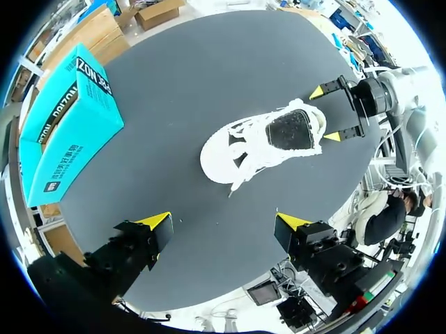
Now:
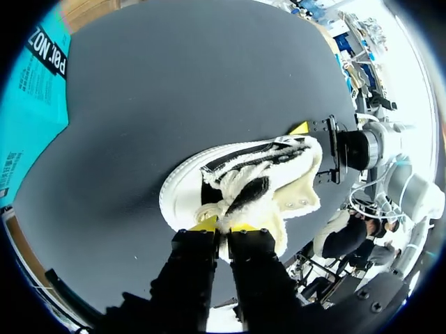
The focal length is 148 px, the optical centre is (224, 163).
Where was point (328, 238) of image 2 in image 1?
[369, 222]
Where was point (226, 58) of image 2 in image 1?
[235, 59]
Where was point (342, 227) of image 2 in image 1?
[381, 209]
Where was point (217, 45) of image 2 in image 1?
[226, 52]
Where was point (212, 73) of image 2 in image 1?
[227, 71]
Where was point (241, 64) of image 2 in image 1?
[246, 61]
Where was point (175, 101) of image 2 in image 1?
[206, 93]
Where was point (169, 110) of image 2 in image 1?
[203, 99]
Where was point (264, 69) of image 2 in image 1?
[265, 61]
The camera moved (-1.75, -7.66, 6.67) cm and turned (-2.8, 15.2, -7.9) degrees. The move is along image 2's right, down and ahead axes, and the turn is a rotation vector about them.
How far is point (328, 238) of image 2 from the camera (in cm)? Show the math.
In image 1: (369, 222)
Lens distortion: too large to triangulate
Depth ≈ 110.2 cm
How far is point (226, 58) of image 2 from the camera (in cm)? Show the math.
In image 1: (235, 59)
Lens distortion: too large to triangulate
Depth ≈ 19.7 cm
